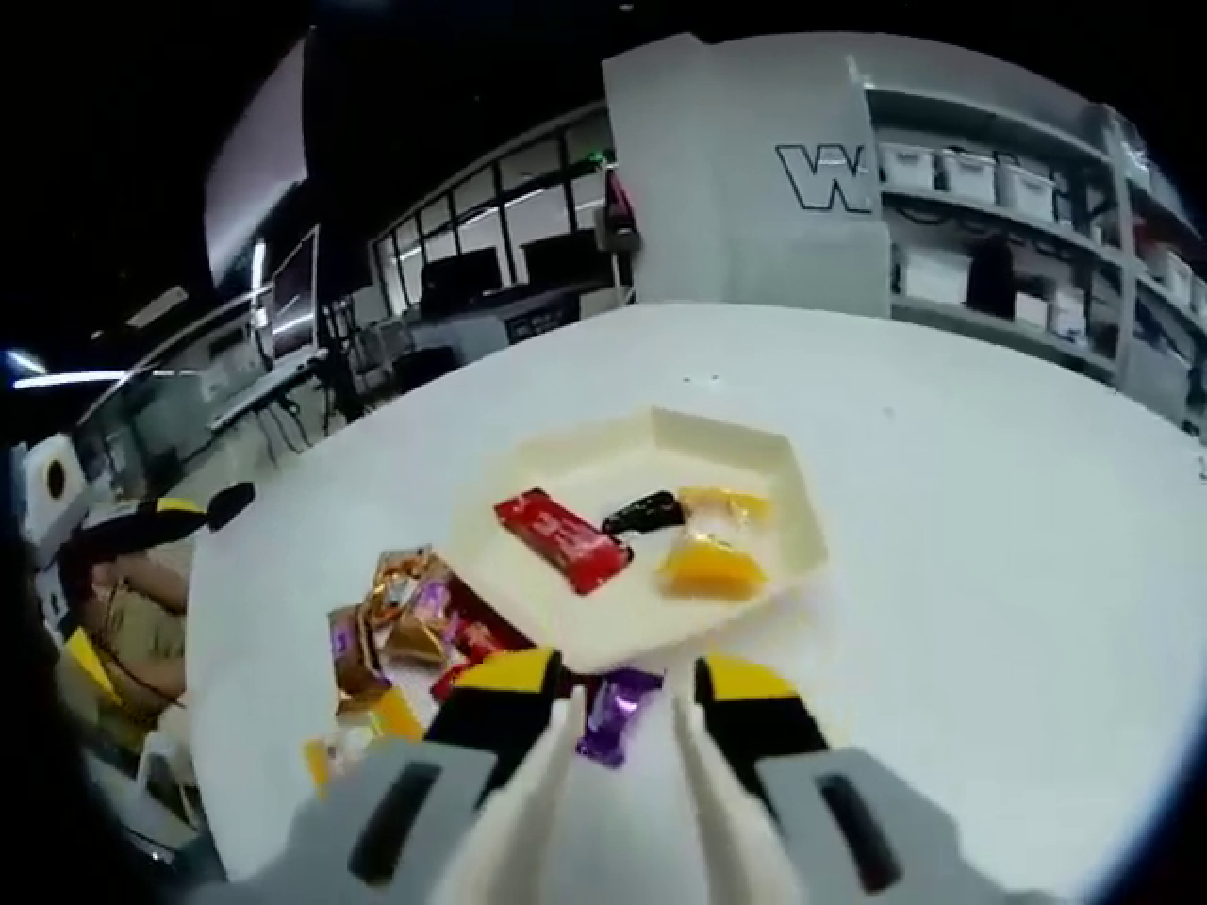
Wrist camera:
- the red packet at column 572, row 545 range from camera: 20.8 cm
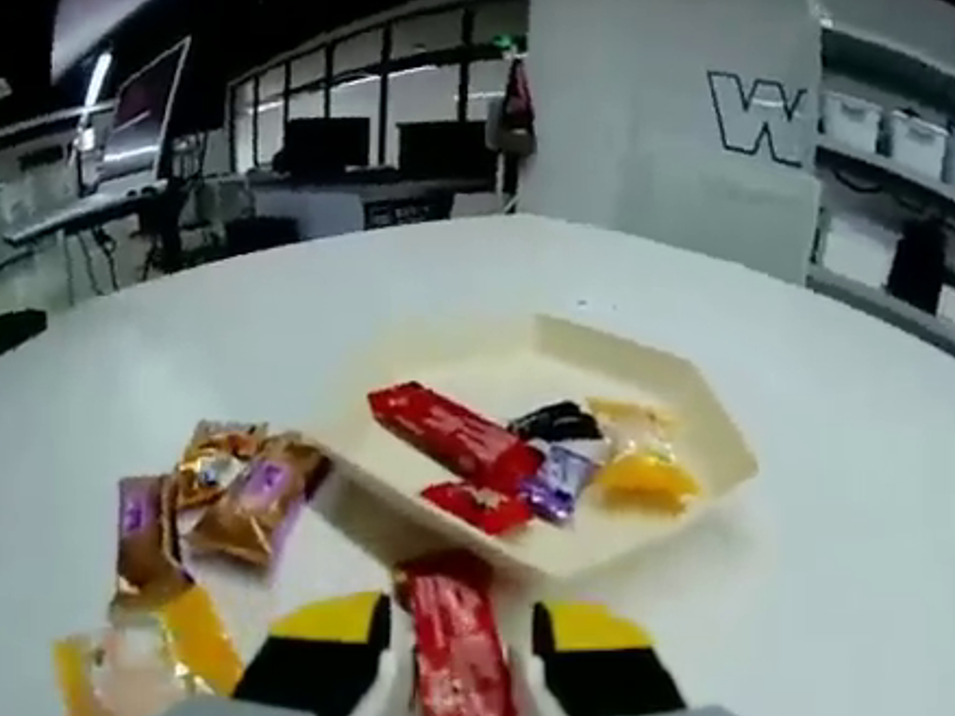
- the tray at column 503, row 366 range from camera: 30.4 cm
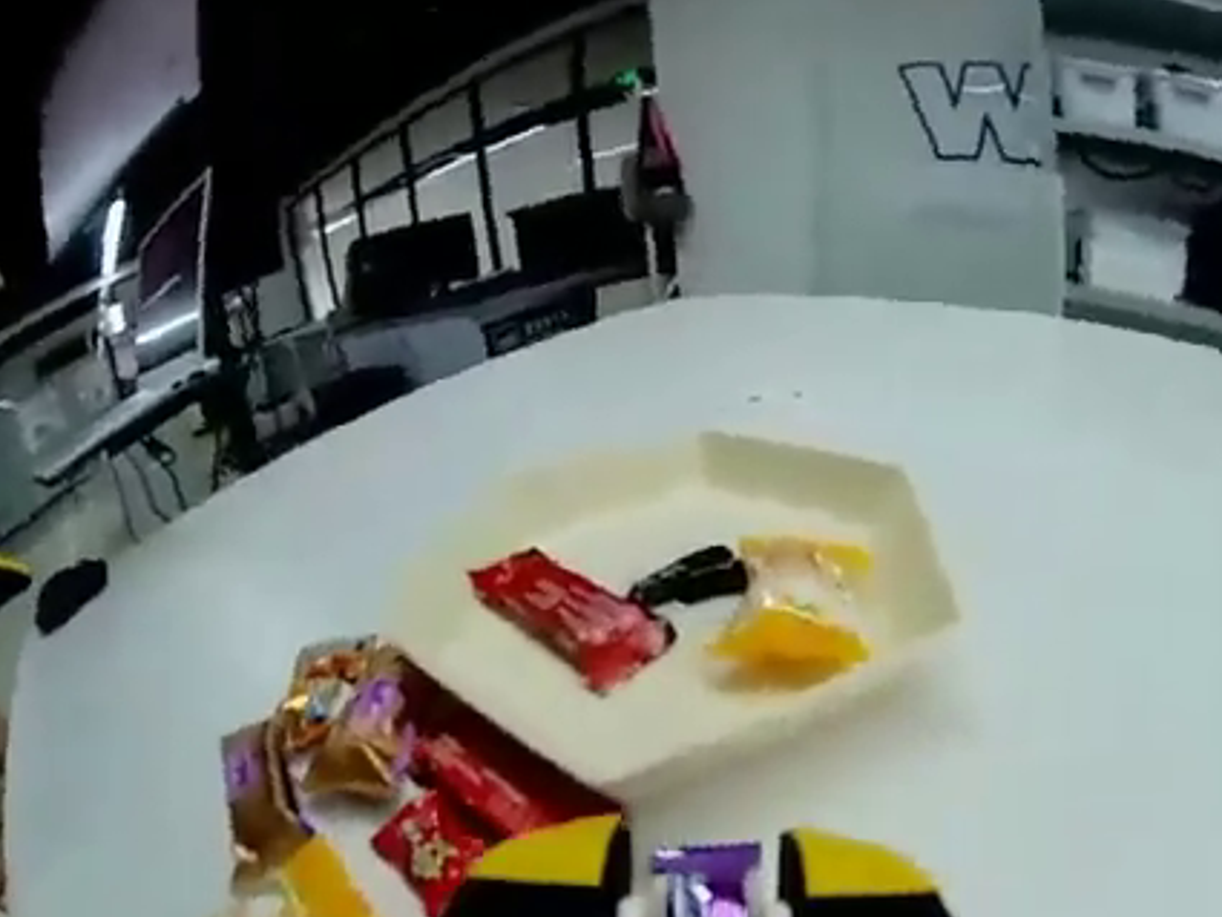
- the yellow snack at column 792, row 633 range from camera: 19.3 cm
